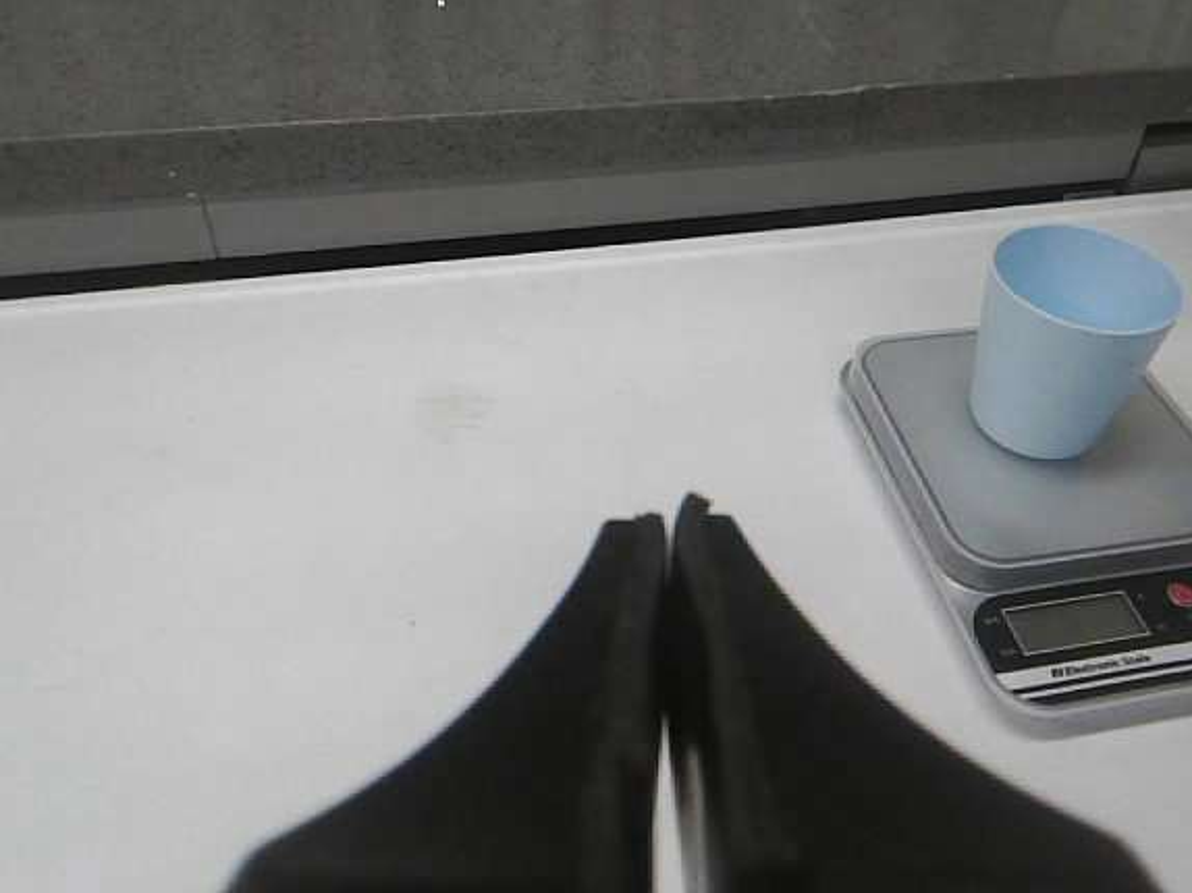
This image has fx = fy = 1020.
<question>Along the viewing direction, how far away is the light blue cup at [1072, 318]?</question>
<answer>45.9 centimeters</answer>
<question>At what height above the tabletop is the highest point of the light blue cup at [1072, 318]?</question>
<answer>11.7 centimeters</answer>
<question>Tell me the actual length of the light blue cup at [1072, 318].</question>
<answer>9.9 centimeters</answer>
